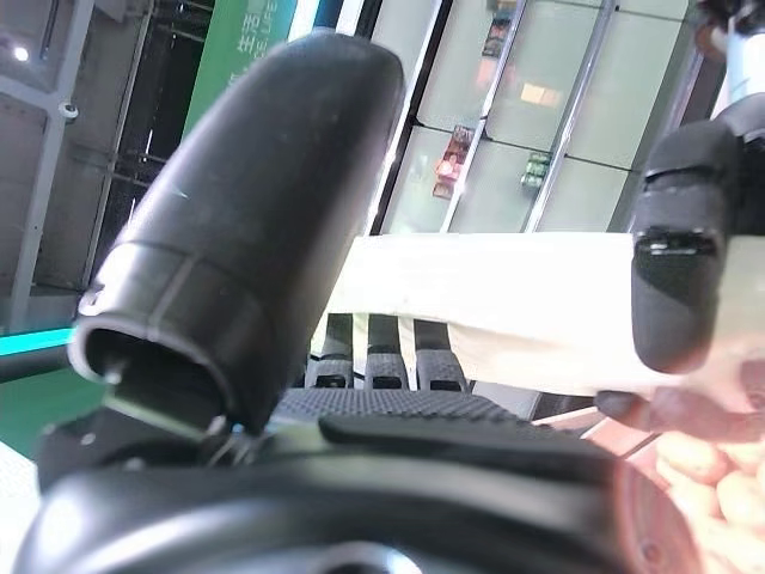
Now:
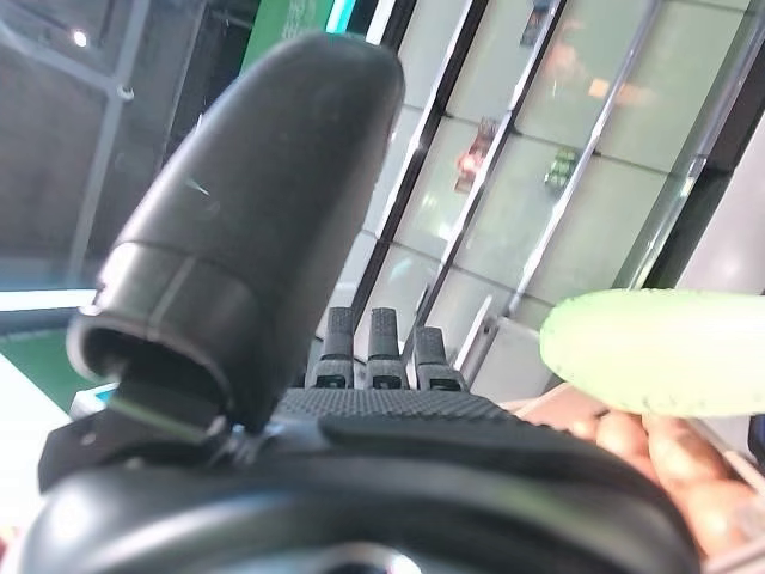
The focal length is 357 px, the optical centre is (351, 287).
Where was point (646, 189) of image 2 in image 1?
[611, 185]
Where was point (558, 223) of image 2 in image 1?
[536, 222]
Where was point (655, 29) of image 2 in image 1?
[606, 38]
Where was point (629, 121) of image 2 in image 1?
[591, 124]
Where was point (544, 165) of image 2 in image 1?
[519, 168]
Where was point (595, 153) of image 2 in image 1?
[567, 155]
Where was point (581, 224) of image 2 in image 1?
[557, 222]
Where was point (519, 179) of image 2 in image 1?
[495, 183]
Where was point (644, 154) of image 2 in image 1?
[607, 154]
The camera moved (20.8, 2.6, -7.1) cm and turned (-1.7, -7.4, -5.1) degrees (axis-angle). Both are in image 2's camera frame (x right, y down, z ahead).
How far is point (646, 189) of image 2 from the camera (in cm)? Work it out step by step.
Match in image 1: (611, 185)
Lens distortion: small
Without the rotation = (611, 185) rotated by (1.7, 7.4, 5.1) degrees = (702, 190)
Disparity in x = 702 - 646 = 56 px
Pixels from centre = 702 - 351 = 351 px
Depth = (focal length * move right - pixels from centre * move ahead) / disparity = (357 * 20.8 - 351 * (-7.1)) / 56 = (7425.6 - (-2492.1)) / 56 = 9917.7 / 56 = 177.1 cm
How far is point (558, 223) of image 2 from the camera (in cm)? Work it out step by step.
Match in image 1: (536, 222)
Lens distortion: small
Without the rotation = (536, 222) rotated by (1.7, 7.4, 5.1) degrees = (606, 226)
Disparity in x = 606 - 558 = 48 px
Pixels from centre = 606 - 351 = 255 px
Depth = (focal length * move right - pixels from centre * move ahead) / disparity = (357 * 20.8 - 255 * (-7.1)) / 48 = (7425.6 - (-1810.5)) / 48 = 9236.1 / 48 = 192.4 cm
